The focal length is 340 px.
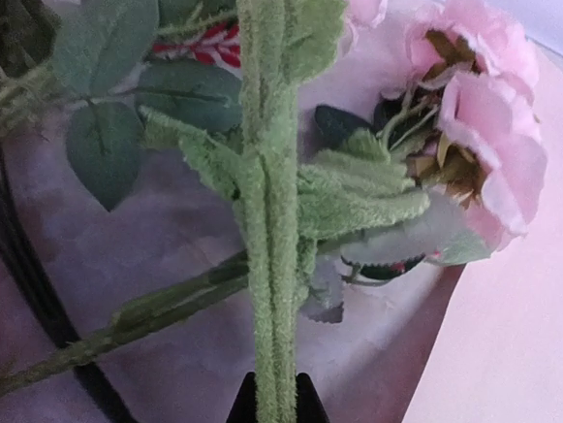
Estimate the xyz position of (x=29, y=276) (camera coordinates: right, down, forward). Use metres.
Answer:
(-0.085, 0.022, 0.093)

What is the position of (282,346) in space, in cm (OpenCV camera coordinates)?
(0.0, 2.7, 6.4)

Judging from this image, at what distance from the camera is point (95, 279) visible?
0.109 meters

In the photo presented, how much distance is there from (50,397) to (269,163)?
113mm

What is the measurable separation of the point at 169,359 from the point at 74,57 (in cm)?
10.5

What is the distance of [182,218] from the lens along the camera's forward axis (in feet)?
0.404

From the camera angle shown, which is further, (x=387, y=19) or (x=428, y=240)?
(x=387, y=19)

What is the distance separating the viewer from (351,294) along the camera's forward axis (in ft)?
0.421

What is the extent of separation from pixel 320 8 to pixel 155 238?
9.4 centimetres

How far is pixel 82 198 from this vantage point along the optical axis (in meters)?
0.117

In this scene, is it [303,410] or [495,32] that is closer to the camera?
[303,410]

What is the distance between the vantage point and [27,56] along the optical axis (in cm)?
9.4

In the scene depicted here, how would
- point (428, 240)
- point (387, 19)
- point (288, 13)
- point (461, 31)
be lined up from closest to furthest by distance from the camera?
point (288, 13) → point (428, 240) → point (461, 31) → point (387, 19)

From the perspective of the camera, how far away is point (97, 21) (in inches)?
3.26

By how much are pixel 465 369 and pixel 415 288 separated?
4.6cm

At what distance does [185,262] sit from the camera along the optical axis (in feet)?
0.389

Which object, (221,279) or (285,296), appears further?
(221,279)

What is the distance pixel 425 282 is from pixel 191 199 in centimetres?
10.3

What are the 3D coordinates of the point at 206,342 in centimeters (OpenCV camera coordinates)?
(-2.6, 4.5, 11.1)

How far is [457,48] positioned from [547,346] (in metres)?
0.160

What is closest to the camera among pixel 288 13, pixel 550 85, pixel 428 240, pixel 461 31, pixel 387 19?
pixel 288 13

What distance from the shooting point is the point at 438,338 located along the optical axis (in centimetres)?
12.9

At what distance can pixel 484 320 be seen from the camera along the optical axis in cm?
13.6
